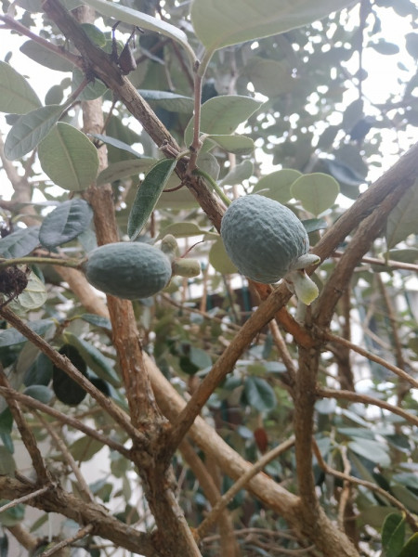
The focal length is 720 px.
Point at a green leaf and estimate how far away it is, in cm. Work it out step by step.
Pixel: (149, 196)
Edges: (129, 237), (167, 159)
Apparent size = sqrt((167 - 129)**2 + (237 - 159)**2) = 87 px
Actual size ~ 4.6 cm
Depth = focal length * actual size / apparent size = 720 * 4.6 / 87 = 38.1 cm
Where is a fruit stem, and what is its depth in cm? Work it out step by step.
Pixel: (214, 186)
Edges: (197, 168), (230, 203)
Apparent size = sqrt((230 - 197)**2 + (203 - 168)**2) = 48 px
Actual size ~ 2.6 cm
Depth = focal length * actual size / apparent size = 720 * 2.6 / 48 = 39.0 cm
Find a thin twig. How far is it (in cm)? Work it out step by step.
Pixel: (241, 485)
Edges: (197, 533), (291, 437)
Apparent size = sqrt((291 - 197)**2 + (533 - 437)**2) = 134 px
Actual size ~ 9.4 cm
Depth = focal length * actual size / apparent size = 720 * 9.4 / 134 = 50.5 cm
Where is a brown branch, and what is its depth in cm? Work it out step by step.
Pixel: (258, 482)
Edges: (145, 359), (357, 556)
Apparent size = sqrt((357 - 145)**2 + (556 - 359)**2) = 289 px
Actual size ~ 22.1 cm
Depth = focal length * actual size / apparent size = 720 * 22.1 / 289 = 55.1 cm
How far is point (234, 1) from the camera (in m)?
0.323
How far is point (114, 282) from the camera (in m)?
0.347
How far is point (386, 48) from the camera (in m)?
0.694
